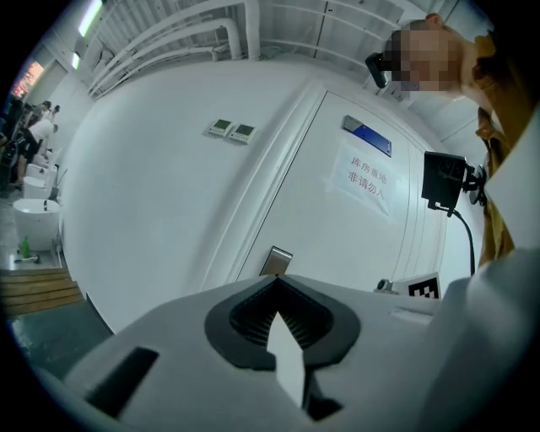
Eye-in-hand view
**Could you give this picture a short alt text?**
Fisheye view of a white wall and door with a paper notice

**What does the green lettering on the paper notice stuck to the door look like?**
The lettering is red, not green; it's Chinese characters.

**Estimate how far point (248, 110) lies from the lock plate near (275, 260) in the physical scene. Use centimetres.**
about 65 centimeters

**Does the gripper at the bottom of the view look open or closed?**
I can't tell for sure, since only a pale pointed tip in front of a dark ribbed part is clear.

**What distance is the lock plate near (275, 260) from the camera at? Use centimetres.**
about 39 centimeters

**Guess how far point (201, 164) is from the lens. Use centimetres.**
about 44 centimeters

